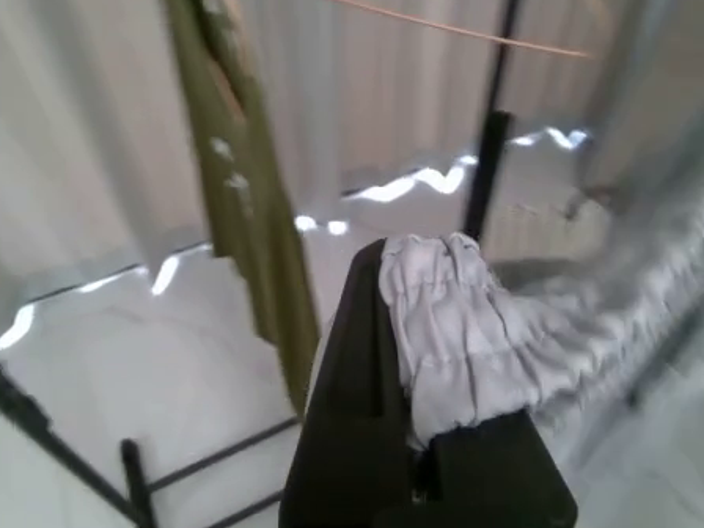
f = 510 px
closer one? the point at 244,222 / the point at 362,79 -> point at 244,222
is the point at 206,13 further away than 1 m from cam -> no
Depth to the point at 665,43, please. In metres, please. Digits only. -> 1.411
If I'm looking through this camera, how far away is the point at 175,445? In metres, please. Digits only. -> 1.139
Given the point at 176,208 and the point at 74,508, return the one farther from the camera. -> point at 176,208
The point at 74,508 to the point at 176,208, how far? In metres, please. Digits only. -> 0.778
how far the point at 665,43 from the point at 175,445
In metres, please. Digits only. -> 1.652
